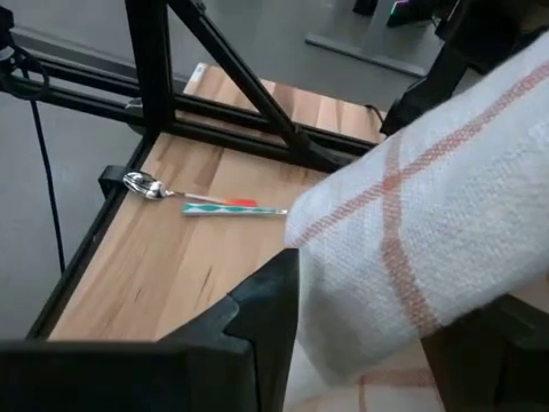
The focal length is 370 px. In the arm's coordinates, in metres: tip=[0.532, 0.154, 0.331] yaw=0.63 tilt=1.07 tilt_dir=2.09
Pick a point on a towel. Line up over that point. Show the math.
Towel: at (466, 196)
Spot straight below the gripper: (349, 265)
Offset right in the picture ≈ 0.014 m
Offset up in the picture ≈ -0.004 m
Picture right, in the arm's axes = (cos(yaw), sin(yaw)) = (cos(0.63), sin(0.63)) = (0.808, 0.589)
Picture up, in the arm's axes = (-sin(yaw), cos(yaw)) = (-0.589, 0.808)
Move = offset right × picture right + offset up × picture up = 0.014 × (0.808, 0.589) + (-0.004) × (-0.589, 0.808) = (0.014, 0.005) m
Goal = tip + move = (0.532, 0.154) + (0.014, 0.005) = (0.546, 0.159) m
Distance to move = √(0.014² + 0.005²) = 0.015 m
Lined up before moving (within 0.02 m)? 0.015 < 0.02, so yes
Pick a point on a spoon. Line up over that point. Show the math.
Spoon: at (145, 187)
Spot straight below the gripper: (349, 265)
Offset right in the picture ≈ -0.171 m
Offset up in the picture ≈ 0.263 m
Picture right, in the arm's axes = (cos(yaw), sin(yaw)) = (cos(0.63), sin(0.63)) = (0.808, 0.589)
Picture up, in the arm's axes = (-sin(yaw), cos(yaw)) = (-0.589, 0.808)
Move = offset right × picture right + offset up × picture up = -0.171 × (0.808, 0.589) + 0.263 × (-0.589, 0.808) = (-0.293, 0.112) m
Goal = tip + move = (0.532, 0.154) + (-0.293, 0.112) = (0.239, 0.266) m
Distance to move = √((-0.293)² + 0.112²) = 0.314 m
Lined up before moving (within 0.02 m)? 0.314 ≥ 0.02, so no
